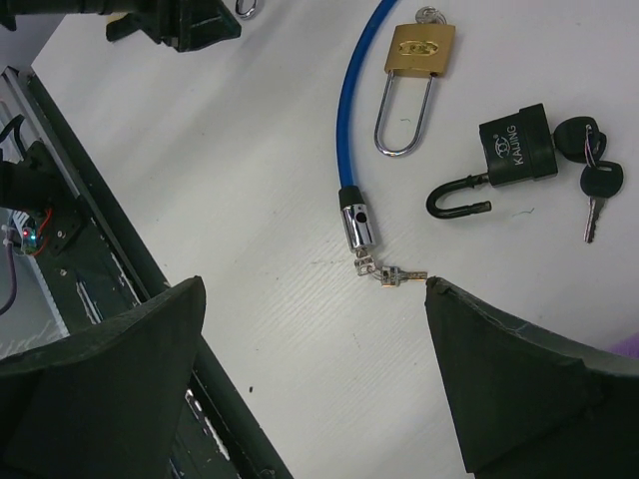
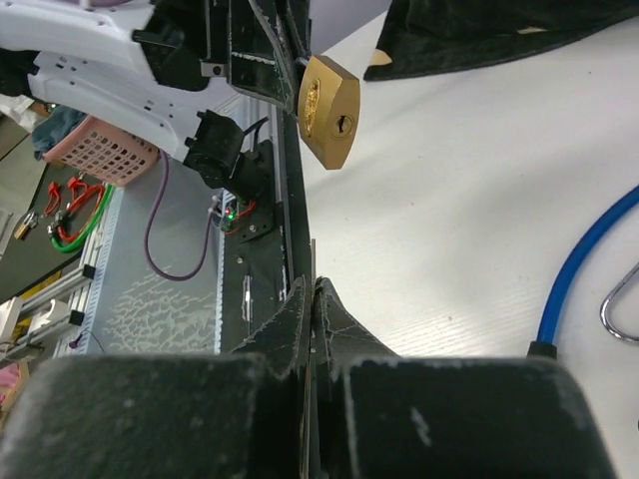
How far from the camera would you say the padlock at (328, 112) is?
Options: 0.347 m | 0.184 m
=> 0.184 m
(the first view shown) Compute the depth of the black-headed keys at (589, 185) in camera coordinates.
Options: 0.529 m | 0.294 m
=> 0.294 m
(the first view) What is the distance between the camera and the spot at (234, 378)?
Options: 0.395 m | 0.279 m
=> 0.395 m
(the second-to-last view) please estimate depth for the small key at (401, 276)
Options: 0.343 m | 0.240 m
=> 0.343 m
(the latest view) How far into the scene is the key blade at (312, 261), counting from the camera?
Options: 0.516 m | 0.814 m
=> 0.516 m
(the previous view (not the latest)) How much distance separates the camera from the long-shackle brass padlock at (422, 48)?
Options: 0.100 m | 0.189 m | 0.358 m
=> 0.358 m
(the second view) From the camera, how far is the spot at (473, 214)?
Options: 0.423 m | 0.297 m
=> 0.423 m
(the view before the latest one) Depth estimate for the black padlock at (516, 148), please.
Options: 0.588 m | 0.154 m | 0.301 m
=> 0.301 m
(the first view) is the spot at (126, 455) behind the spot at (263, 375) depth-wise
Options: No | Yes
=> No
